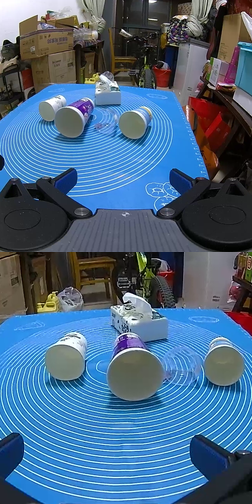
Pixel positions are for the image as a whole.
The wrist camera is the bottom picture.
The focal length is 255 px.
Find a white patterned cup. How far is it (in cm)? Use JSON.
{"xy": [66, 356], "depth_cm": 40.2}
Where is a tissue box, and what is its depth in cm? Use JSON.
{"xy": [140, 321], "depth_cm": 51.3}
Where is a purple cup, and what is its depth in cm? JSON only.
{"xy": [132, 367], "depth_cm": 34.7}
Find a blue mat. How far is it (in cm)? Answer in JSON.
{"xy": [108, 434], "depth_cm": 31.6}
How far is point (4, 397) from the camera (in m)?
0.390
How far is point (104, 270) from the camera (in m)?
2.377
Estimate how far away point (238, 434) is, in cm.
29.6
